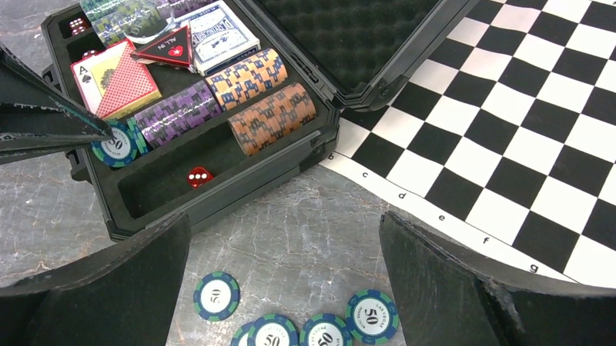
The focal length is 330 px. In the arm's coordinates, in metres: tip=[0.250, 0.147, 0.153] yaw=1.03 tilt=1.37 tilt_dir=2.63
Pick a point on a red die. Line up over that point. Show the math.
Red die: pixel (199, 177)
Where the gripper would land: (315, 279)
Offset right in the image ~ -0.086 m
Offset up in the image ~ 0.073 m
Image right, in the arm's axes = (cos(yaw), sin(yaw)) = (cos(1.03), sin(1.03)) = (0.515, 0.857)
Image up, in the arm's axes = (-sin(yaw), cos(yaw)) = (-0.857, 0.515)
Move = offset right * image right + offset up * image up = -0.086 * (0.515, 0.857) + 0.073 * (-0.857, 0.515) = (-0.107, -0.036) m
Target = tip + move = (0.250, 0.147) + (-0.107, -0.036) = (0.143, 0.111) m
Length of the move = sqrt((-0.107)**2 + (-0.036)**2) = 0.113 m
Lined up before the move (within 0.02 m)? 0.113 >= 0.02, so no
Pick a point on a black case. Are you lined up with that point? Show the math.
Black case: pixel (143, 190)
Where the gripper would land: (315, 279)
Offset right in the image ~ -0.142 m
Offset up in the image ~ 0.071 m
Image right, in the arm's axes = (cos(yaw), sin(yaw)) = (cos(1.03), sin(1.03)) = (0.515, 0.857)
Image up, in the arm's axes = (-sin(yaw), cos(yaw)) = (-0.857, 0.515)
Move = offset right * image right + offset up * image up = -0.142 * (0.515, 0.857) + 0.071 * (-0.857, 0.515) = (-0.134, -0.085) m
Target = tip + move = (0.250, 0.147) + (-0.134, -0.085) = (0.116, 0.062) m
Length of the move = sqrt((-0.134)**2 + (-0.085)**2) = 0.159 m
Lined up (within 0.02 m)? 0.159 >= 0.02, so no
